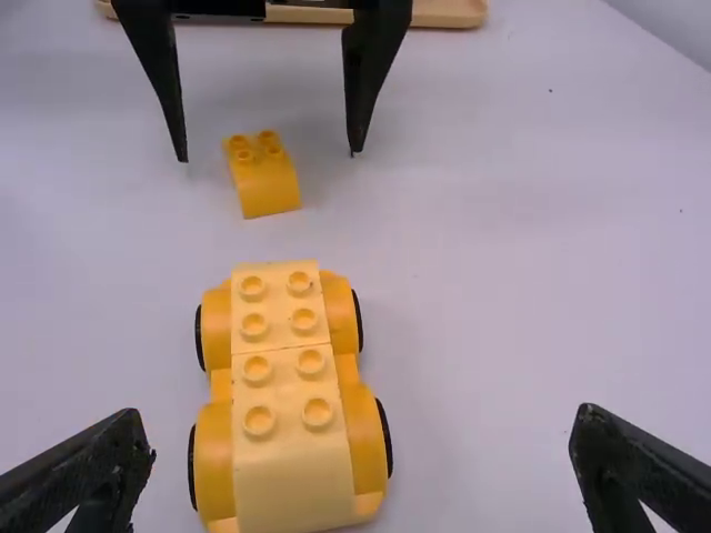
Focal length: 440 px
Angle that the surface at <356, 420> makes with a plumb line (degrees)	82°
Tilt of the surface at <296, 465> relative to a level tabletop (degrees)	27°
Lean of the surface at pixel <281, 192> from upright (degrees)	15°
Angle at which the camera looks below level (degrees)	48°
